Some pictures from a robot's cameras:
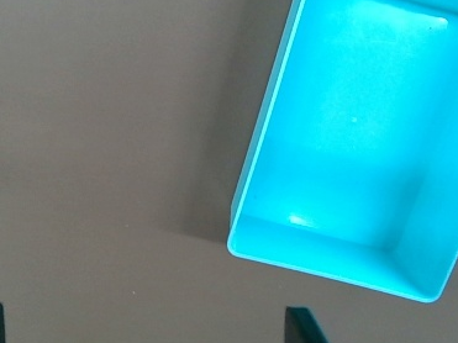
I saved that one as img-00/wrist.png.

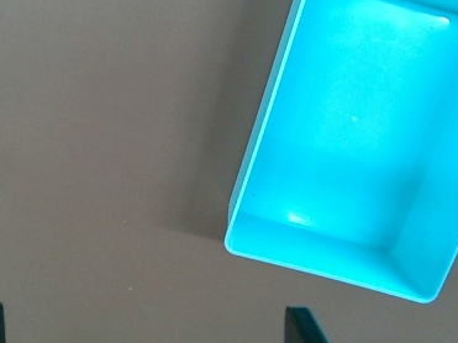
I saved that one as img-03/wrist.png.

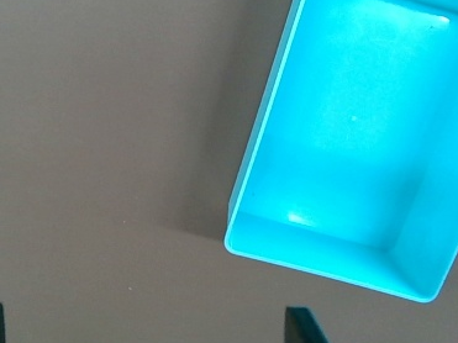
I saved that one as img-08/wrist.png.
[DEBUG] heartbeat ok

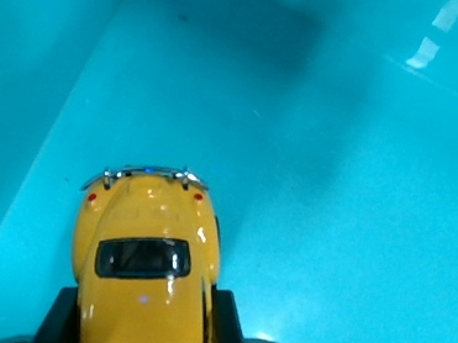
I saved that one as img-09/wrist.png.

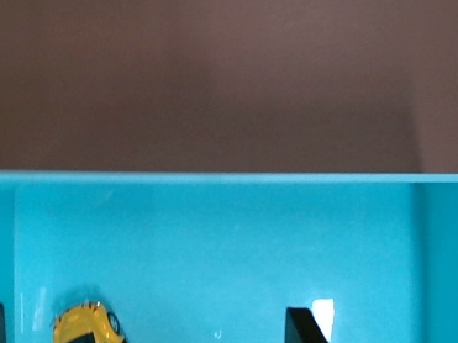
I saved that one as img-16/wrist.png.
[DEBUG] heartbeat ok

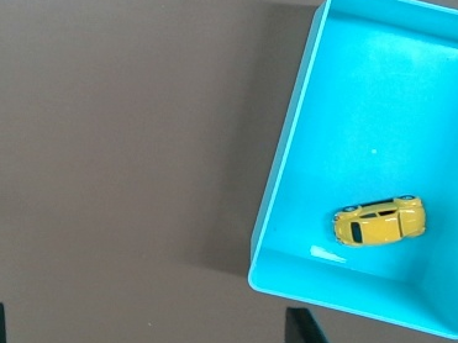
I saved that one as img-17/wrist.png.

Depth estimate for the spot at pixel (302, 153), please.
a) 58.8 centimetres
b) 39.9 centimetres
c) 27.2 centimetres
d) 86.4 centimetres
a)
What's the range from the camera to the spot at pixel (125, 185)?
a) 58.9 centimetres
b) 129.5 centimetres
a)
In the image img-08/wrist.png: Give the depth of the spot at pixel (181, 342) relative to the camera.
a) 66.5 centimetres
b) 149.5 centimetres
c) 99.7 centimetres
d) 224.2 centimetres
a)
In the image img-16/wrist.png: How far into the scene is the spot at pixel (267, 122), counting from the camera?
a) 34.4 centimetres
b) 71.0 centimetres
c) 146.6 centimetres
a)
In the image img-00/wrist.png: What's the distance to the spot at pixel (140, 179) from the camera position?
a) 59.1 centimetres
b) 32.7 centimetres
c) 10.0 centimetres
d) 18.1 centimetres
a)
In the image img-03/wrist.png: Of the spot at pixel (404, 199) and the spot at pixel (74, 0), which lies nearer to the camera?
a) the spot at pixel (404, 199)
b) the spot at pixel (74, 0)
b)
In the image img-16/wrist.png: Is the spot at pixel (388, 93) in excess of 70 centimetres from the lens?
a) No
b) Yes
a)
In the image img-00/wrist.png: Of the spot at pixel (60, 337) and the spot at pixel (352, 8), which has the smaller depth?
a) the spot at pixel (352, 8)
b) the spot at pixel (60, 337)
a)
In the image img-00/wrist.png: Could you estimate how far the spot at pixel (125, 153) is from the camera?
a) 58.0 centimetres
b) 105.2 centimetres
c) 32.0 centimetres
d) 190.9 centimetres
a)
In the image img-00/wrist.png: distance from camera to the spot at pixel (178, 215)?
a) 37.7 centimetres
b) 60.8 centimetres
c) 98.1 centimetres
b)
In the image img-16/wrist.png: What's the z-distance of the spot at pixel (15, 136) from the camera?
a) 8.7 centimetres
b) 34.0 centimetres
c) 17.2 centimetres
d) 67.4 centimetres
b)
